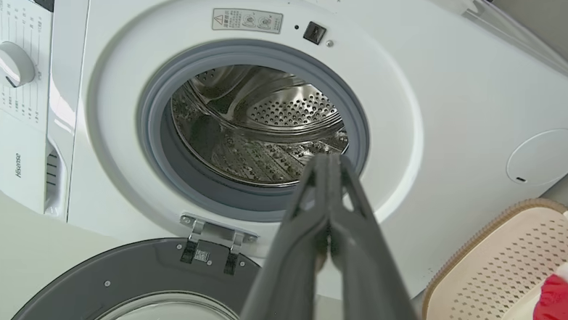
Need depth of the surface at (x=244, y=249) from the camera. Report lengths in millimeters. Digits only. 691
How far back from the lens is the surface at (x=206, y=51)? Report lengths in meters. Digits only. 0.451
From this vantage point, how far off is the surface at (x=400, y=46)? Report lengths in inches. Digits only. 15.8
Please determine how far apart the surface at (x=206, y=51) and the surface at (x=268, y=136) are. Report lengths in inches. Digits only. 20.3
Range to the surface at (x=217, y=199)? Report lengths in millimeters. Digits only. 641
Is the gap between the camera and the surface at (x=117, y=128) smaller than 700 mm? Yep.
